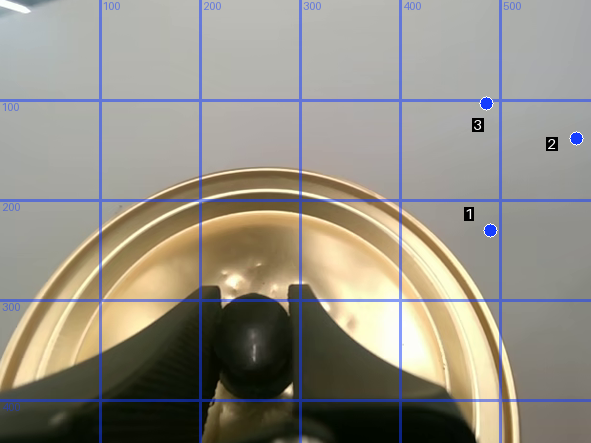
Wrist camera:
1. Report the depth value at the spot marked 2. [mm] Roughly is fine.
approx. 375 millimetres
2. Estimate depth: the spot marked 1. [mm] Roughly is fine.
approx. 387 millimetres
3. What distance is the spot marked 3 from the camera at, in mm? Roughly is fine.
approx. 356 millimetres
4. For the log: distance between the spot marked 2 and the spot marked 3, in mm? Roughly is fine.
approx. 109 millimetres
